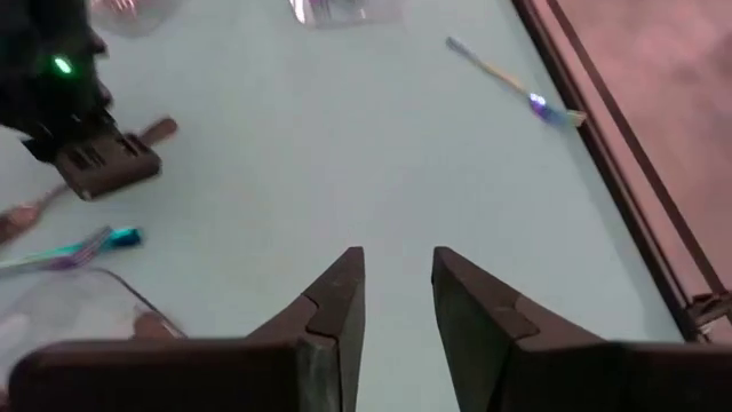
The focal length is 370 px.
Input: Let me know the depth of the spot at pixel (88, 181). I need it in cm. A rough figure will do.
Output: 25 cm
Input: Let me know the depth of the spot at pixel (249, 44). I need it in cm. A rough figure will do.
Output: 44 cm
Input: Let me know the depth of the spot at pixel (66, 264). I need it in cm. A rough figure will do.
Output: 31 cm
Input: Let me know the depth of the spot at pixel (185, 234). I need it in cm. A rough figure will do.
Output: 34 cm
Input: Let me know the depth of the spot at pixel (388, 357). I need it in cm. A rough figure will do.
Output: 33 cm
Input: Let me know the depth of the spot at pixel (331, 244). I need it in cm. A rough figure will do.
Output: 37 cm
